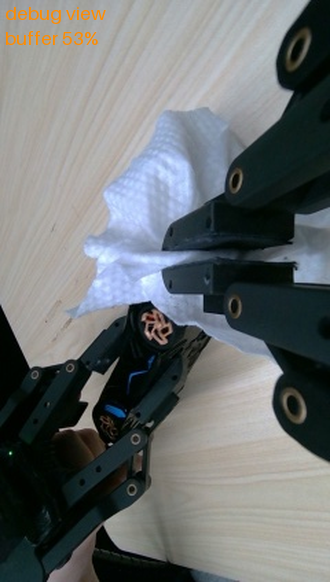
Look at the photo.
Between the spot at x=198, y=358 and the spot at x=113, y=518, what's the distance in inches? 11.6 in
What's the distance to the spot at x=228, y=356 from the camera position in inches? 7.5 in
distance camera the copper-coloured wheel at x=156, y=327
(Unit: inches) 5.8 in
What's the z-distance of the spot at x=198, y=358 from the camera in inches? 8.1 in
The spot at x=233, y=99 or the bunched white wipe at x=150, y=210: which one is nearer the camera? the bunched white wipe at x=150, y=210
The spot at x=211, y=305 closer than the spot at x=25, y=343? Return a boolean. true
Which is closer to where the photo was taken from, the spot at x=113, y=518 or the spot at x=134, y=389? the spot at x=134, y=389
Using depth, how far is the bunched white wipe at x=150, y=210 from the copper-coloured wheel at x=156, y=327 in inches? 2.3 in
